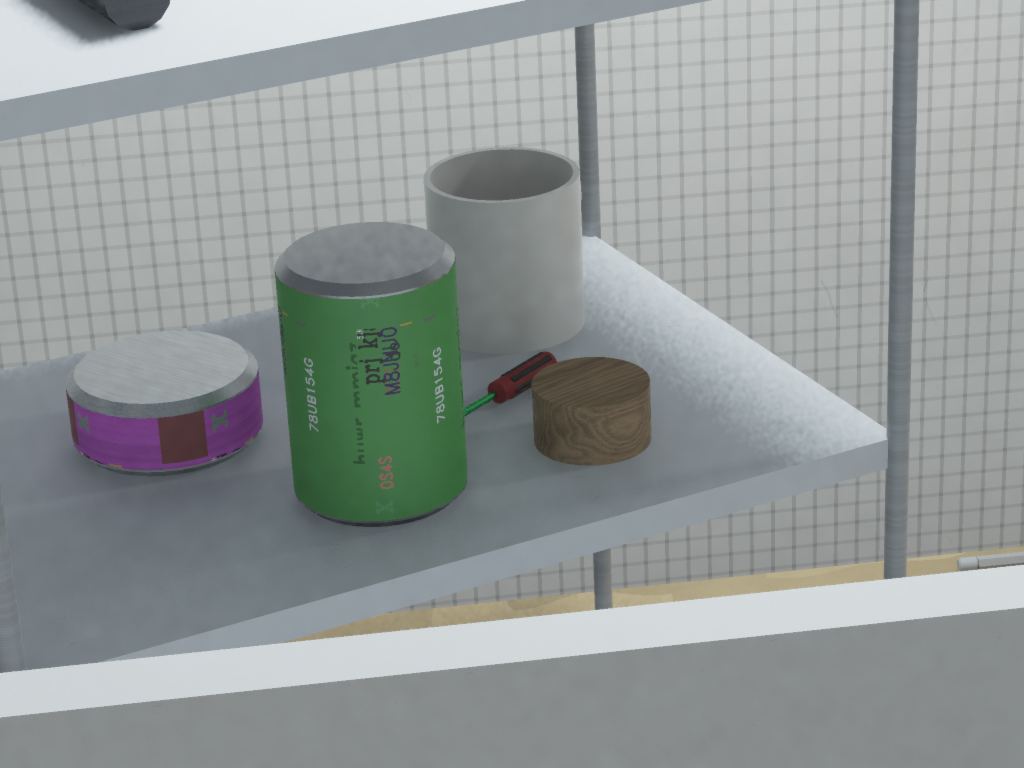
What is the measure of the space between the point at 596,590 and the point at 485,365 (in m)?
0.269

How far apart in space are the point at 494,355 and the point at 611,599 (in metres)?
0.269

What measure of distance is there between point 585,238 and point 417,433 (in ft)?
1.048

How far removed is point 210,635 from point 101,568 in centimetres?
7.3

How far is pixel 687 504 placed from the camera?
3.645 ft

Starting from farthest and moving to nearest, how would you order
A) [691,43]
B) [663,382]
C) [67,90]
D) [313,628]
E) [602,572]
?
[691,43], [602,572], [663,382], [313,628], [67,90]

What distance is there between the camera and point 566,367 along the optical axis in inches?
45.83

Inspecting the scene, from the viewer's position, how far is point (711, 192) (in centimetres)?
170.7

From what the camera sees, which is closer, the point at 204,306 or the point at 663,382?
the point at 663,382

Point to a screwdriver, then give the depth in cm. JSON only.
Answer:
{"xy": [513, 381], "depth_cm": 119.7}

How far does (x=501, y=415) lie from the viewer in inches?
46.74

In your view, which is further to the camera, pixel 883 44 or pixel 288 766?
pixel 883 44

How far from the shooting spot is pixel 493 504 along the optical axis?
111.0 centimetres

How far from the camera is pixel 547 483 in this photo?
3.691ft

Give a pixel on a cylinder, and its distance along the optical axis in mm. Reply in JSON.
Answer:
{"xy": [591, 411], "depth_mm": 1127}

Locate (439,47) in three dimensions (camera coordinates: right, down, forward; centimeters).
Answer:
(-2.7, -12.5, 97.7)

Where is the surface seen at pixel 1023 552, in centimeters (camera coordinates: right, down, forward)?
(29.6, 9.8, 152.9)

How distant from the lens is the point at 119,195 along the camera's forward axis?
1655mm

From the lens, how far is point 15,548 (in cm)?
109.3
